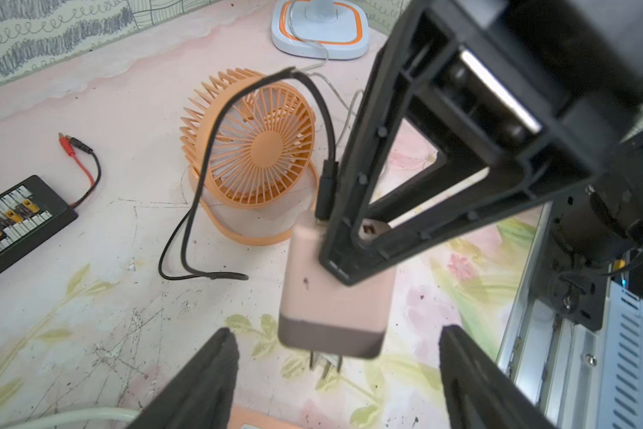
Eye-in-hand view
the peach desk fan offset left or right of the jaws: left 72 millimetres
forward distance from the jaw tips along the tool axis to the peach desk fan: 210 millimetres
